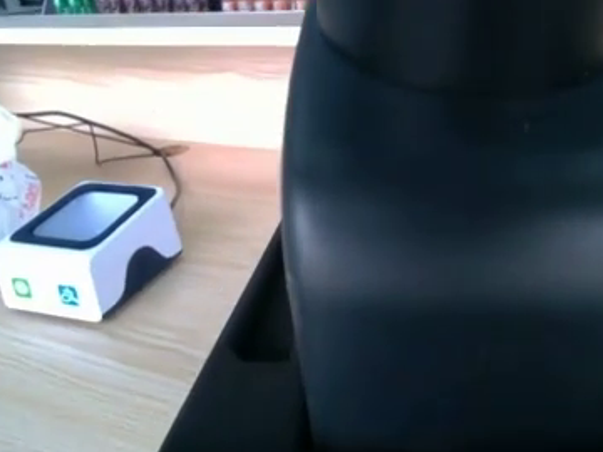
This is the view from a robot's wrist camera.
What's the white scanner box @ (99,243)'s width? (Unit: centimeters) Approximately 14.4 cm
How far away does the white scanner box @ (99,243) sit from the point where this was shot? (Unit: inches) Approximately 16.6 in
